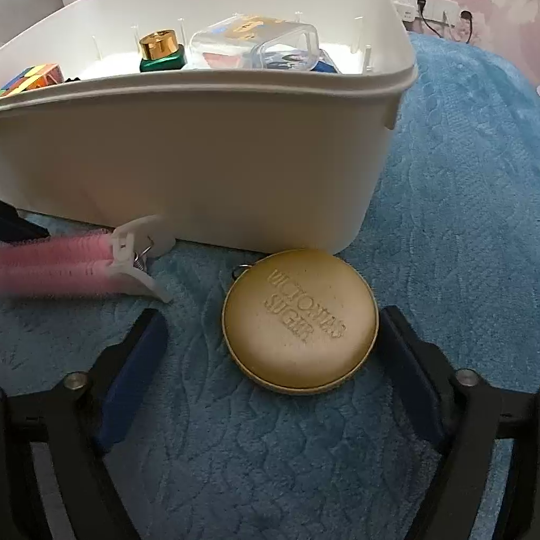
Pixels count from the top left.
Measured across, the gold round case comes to 2.0 inches.
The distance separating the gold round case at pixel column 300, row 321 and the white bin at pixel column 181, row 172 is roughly 2.4 inches.
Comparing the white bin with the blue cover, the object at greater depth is the blue cover.
